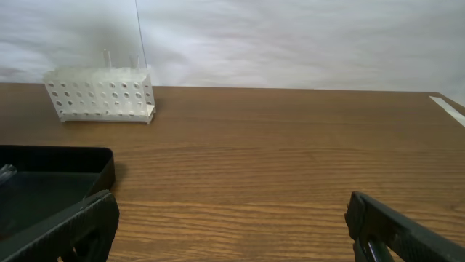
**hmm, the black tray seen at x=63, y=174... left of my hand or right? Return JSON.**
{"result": "left"}

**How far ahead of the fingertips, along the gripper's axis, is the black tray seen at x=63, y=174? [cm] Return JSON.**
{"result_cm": 16.6}

